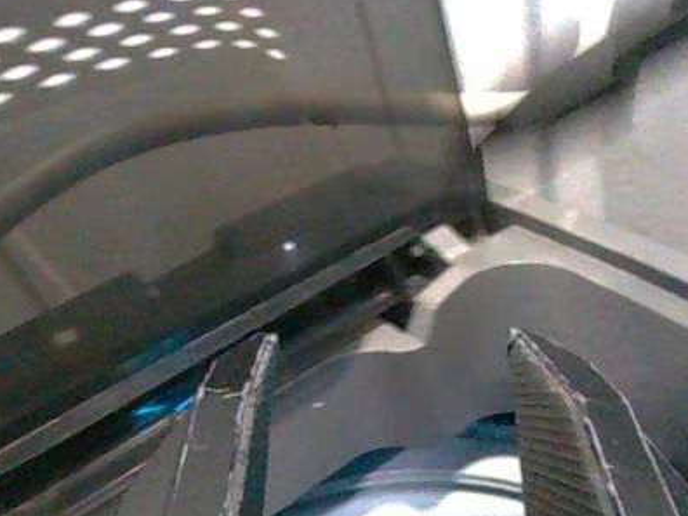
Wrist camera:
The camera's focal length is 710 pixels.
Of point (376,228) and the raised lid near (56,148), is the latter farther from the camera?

No.

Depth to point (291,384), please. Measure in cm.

Measured from the camera, point (291,384) is 32.4 cm away.

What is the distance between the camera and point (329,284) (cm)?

Point (329,284) lies at roughly 33.0 cm from the camera.

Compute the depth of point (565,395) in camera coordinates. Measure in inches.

The camera is separated from point (565,395) by 3.4 in.

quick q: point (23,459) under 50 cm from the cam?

Yes.

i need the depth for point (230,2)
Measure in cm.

In this image, the depth of point (230,2) is roughly 27.2 cm.

